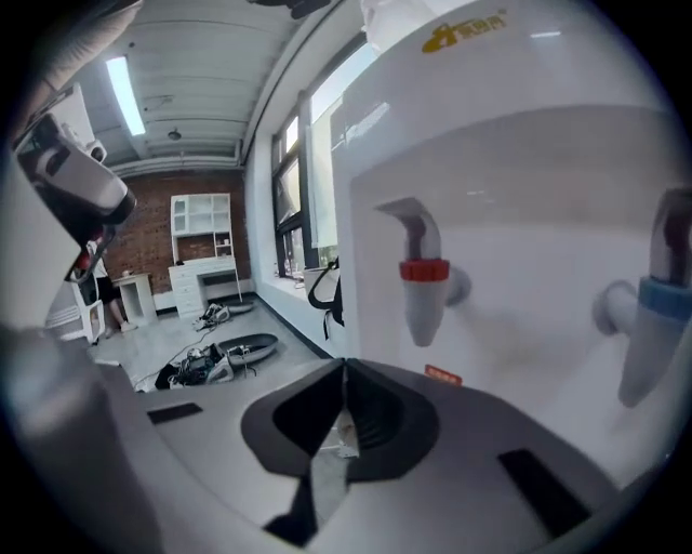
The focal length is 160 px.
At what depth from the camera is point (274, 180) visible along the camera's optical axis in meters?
2.07

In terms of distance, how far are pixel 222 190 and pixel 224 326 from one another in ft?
8.28

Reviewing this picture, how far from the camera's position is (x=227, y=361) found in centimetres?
82.0

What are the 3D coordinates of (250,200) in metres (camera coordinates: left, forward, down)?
(1.602, 2.266, -1.268)

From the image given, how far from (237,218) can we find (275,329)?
2435 millimetres

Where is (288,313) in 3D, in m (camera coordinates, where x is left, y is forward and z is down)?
(0.565, 1.445, 0.320)

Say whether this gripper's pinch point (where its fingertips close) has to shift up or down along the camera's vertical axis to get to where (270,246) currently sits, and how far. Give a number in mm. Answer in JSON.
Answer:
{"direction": "up", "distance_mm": 526}

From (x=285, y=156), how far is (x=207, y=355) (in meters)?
2.26

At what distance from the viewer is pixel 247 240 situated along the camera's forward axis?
2.83m

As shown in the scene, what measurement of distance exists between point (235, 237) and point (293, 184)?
171.3cm

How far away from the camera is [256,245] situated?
2163 millimetres

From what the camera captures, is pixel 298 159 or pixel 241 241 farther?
pixel 241 241

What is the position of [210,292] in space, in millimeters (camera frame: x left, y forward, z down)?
(2539, 2456, 255)

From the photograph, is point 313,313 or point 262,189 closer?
point 313,313

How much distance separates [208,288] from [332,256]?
2.61 metres

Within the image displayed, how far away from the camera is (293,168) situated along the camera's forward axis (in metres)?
1.78

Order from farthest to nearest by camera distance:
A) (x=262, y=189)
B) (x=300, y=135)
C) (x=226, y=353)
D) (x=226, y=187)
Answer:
1. (x=226, y=187)
2. (x=262, y=189)
3. (x=300, y=135)
4. (x=226, y=353)

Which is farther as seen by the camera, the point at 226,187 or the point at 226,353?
the point at 226,187

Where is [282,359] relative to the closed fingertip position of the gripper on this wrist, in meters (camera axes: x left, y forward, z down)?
(0.468, 0.947, 0.528)

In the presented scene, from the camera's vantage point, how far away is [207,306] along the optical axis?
2.23 metres

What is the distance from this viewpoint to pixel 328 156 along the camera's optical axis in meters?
1.20

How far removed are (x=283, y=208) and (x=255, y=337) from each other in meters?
1.76

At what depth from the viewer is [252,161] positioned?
2.00 meters

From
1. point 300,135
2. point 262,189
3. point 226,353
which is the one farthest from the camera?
point 262,189

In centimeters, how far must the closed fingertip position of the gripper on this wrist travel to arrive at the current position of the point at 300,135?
204.2

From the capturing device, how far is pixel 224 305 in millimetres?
1785
